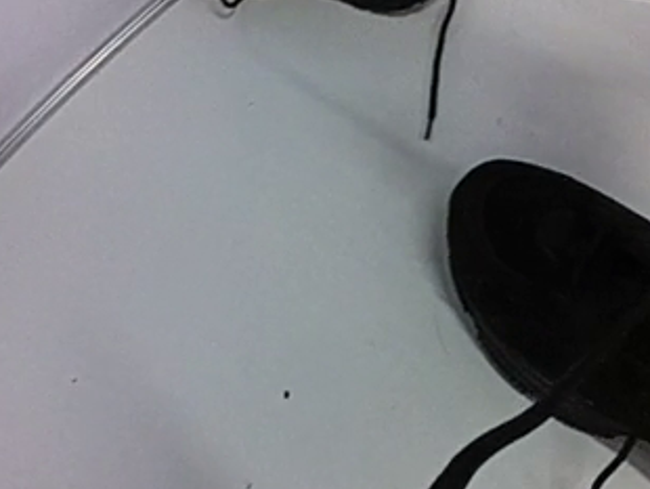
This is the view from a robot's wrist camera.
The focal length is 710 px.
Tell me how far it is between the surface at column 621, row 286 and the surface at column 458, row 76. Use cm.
I'd say 23.2 cm.

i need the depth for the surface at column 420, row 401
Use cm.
About 38.9 cm.

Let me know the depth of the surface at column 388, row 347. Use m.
Roughly 0.410 m.

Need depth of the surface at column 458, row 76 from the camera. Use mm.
About 488 mm.

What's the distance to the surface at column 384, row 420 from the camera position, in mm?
Estimated at 390 mm.

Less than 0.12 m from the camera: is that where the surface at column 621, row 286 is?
Nope.

